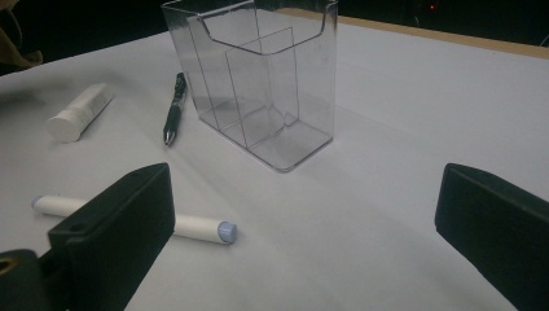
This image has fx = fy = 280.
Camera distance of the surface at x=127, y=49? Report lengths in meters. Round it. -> 0.49m
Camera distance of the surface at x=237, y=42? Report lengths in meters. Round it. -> 0.23m
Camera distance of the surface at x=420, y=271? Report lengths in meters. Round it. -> 0.14m
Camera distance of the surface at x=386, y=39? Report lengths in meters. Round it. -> 0.40m
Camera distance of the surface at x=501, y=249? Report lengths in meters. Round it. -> 0.07m
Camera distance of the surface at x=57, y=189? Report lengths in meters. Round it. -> 0.21m
